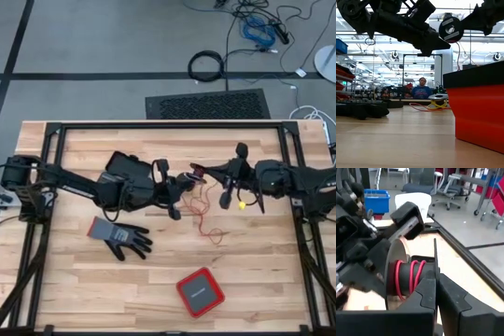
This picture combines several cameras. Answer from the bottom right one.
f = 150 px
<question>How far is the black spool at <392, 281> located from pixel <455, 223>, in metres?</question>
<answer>~2.906 m</answer>
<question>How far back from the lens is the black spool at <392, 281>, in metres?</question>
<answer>~0.121 m</answer>
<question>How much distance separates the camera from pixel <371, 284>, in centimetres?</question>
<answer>~16.9 cm</answer>
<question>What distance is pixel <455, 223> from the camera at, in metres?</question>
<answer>~2.885 m</answer>
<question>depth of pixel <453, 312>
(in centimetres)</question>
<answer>~6.7 cm</answer>
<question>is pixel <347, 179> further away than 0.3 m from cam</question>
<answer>no</answer>
